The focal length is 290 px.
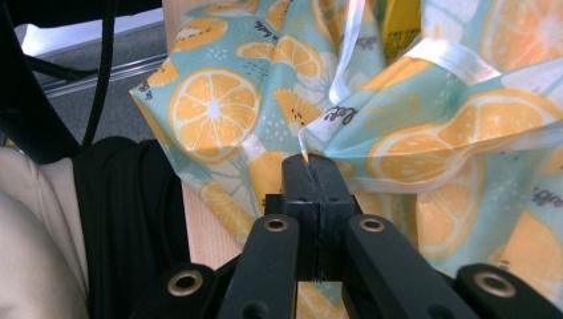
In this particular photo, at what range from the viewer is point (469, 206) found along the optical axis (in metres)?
0.114

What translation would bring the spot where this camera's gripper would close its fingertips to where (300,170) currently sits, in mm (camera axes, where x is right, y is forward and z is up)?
(-2, -17, 3)

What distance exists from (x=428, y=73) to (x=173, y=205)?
20.6 centimetres

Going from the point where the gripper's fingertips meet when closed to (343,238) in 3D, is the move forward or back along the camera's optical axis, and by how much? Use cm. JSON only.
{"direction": "back", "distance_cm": 3.6}

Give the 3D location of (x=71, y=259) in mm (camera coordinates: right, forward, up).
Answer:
(-150, 204, -72)

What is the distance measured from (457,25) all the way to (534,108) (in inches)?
2.04

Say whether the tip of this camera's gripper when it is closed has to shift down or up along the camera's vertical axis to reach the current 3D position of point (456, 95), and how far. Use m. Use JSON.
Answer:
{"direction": "up", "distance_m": 0.032}

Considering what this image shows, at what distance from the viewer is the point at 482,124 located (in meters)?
0.097

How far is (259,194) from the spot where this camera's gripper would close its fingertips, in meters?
0.020

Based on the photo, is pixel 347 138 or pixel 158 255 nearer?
pixel 347 138

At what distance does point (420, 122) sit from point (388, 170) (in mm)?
37

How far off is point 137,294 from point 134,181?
90mm

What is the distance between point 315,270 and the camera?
0.273ft

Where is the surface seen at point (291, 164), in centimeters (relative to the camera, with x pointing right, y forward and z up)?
(0.4, 10.1, -0.2)

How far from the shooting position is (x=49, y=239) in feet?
0.619

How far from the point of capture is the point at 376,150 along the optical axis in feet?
0.311

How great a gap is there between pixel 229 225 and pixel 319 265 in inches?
2.90

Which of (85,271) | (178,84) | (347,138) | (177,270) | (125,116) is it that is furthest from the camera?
(125,116)

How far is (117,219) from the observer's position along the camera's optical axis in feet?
0.749

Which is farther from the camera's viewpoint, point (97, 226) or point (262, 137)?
point (97, 226)

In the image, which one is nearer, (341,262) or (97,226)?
(341,262)

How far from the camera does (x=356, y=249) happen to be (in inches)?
2.58

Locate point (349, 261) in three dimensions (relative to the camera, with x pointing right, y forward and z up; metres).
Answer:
(0.018, 0.073, -0.026)

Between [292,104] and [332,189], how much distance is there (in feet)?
0.191

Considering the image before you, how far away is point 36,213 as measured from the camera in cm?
21.9

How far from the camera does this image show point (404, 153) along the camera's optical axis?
3.58 inches

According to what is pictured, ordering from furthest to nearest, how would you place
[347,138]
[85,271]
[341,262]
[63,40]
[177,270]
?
[63,40], [85,271], [347,138], [341,262], [177,270]
